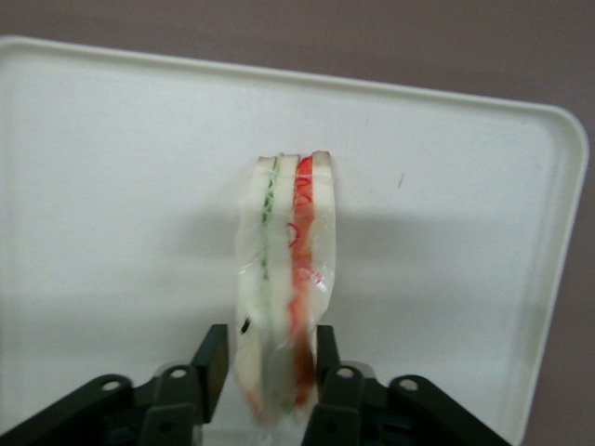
Operator: In this wrist-cam shot, is the tray at (111,187) on the left or the right side of the fingers?
Robot: Confirmed: left.
Operator: what correction lines the end effector up with the sandwich at (285,241)? horizontal and vertical
Robot: Approximately 0.5 cm to the right and 4.3 cm up.
Operator: How far is the tray at (111,187) in front of your fingers, counting only the direction they point?
Robot: 7.4 cm more.
Operator: Along the gripper's forward direction, how far do the fingertips have left to the sandwich at (285,241)?
Robot: The sandwich at (285,241): 2.1 cm.
